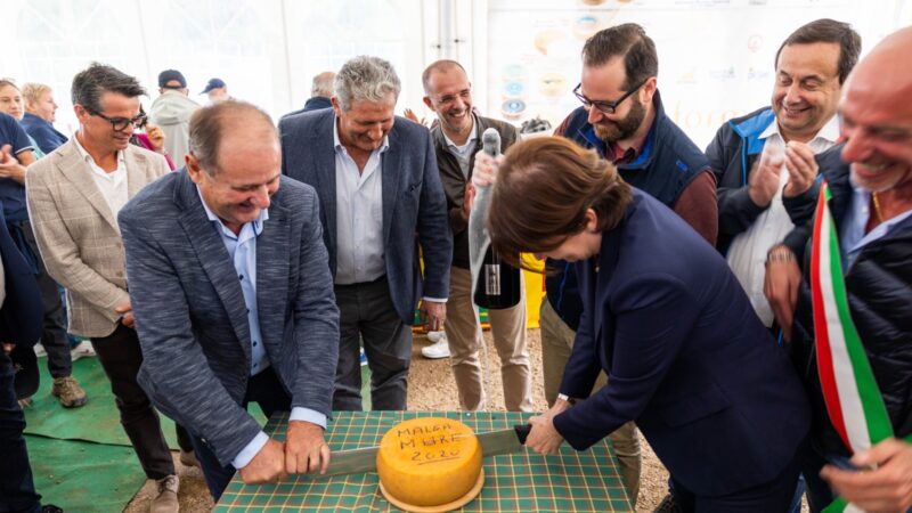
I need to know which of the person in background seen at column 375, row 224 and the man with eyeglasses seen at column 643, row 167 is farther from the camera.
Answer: person in background
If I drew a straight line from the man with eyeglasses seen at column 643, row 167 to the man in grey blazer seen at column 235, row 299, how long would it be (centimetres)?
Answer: 123.7
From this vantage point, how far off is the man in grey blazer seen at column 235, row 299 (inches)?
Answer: 67.8
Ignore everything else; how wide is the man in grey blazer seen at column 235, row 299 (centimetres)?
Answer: 51.5
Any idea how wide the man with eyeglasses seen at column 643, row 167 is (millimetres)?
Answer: 524
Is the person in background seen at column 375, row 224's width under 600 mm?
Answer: Yes.
